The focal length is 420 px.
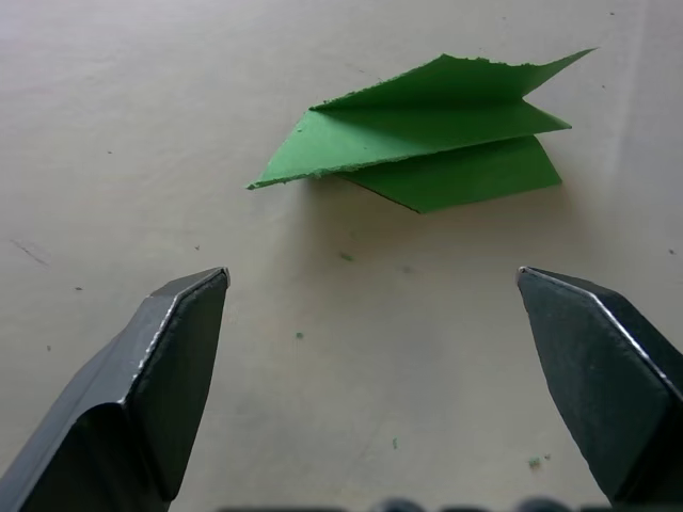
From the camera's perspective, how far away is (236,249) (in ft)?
0.479

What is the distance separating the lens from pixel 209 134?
16.8 cm

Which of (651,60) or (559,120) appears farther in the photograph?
(651,60)

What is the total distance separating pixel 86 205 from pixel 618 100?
266 mm

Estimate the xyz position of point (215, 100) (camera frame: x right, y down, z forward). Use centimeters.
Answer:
(-5.4, -6.6, 17.8)

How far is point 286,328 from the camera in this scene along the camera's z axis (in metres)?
0.135

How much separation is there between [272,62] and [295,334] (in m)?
0.133

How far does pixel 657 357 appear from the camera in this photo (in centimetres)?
6.3

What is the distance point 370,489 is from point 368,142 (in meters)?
0.117

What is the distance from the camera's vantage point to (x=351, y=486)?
0.380 feet

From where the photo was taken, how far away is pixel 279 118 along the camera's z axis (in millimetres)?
180

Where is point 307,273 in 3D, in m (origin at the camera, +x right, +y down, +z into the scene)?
(-0.012, 0.007, 0.147)

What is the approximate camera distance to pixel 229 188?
0.517 feet

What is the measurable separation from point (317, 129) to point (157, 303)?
0.107 m

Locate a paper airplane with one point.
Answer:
[427,140]

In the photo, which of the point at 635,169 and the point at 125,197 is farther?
the point at 635,169

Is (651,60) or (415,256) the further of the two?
(651,60)

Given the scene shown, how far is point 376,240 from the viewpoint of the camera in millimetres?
158
